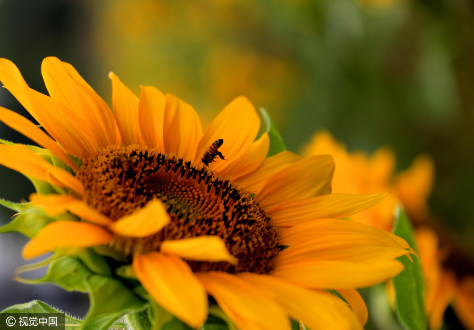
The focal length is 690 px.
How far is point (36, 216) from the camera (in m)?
0.29
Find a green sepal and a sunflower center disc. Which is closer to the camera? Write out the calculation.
Green sepal: at (65, 275), depth ~ 28.5 cm
Sunflower center disc: at (184, 205), depth ~ 34.6 cm
Depths: 28.5 < 34.6
Closer to the camera: green sepal
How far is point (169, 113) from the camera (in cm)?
39.1
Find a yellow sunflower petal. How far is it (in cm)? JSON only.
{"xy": [337, 273], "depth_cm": 29.9}
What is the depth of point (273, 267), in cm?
33.6
